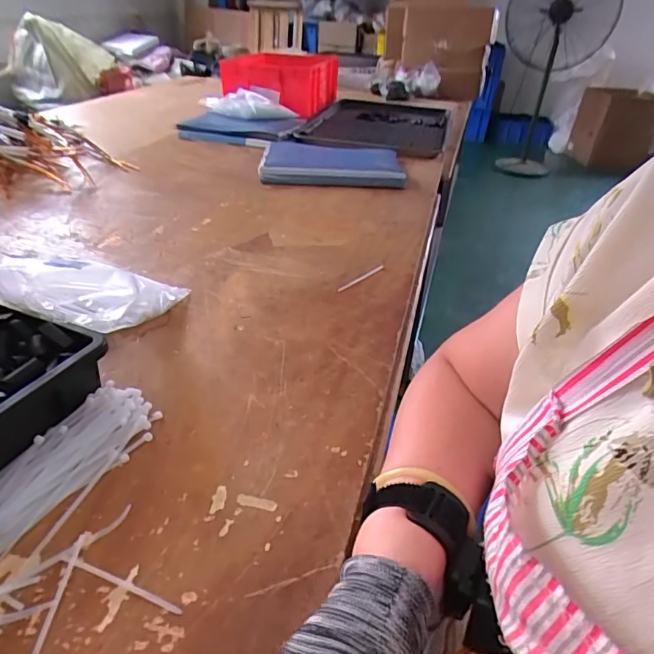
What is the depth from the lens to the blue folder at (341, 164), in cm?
108.9
